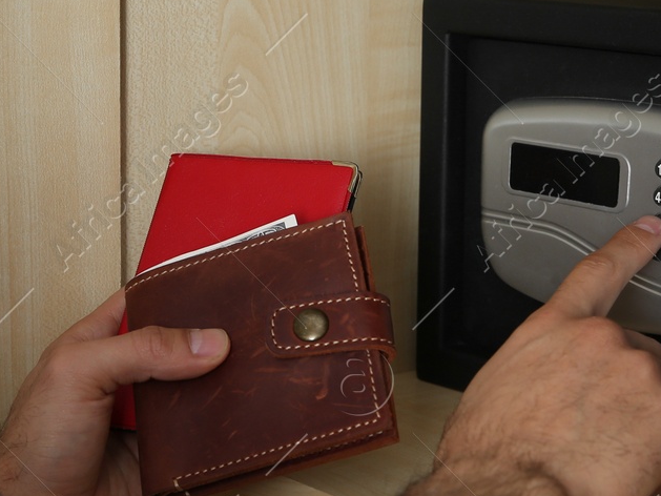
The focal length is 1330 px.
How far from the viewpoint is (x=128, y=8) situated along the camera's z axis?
2.60ft

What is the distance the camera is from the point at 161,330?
70 centimetres

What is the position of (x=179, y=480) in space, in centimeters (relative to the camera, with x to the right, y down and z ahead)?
(-8, 12, 71)

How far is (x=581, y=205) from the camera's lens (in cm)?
80

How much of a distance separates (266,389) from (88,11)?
25cm

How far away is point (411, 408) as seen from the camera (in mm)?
869

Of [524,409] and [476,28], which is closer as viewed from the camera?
[524,409]

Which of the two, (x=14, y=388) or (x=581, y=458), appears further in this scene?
(x=14, y=388)

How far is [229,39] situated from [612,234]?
0.84 ft

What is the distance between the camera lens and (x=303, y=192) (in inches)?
29.6

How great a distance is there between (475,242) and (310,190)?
0.17m

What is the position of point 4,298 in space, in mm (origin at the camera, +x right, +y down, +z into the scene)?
(-193, 31, 776)

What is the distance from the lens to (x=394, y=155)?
925 mm

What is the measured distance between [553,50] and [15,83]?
32 cm

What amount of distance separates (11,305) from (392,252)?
0.28 metres

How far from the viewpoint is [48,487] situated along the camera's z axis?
739 mm

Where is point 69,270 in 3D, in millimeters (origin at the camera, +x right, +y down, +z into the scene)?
(-159, 14, 802)

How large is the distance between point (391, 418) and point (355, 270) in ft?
0.25

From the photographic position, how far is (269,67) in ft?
2.79

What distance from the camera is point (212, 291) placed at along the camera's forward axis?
71 cm

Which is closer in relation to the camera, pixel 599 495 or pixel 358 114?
pixel 599 495
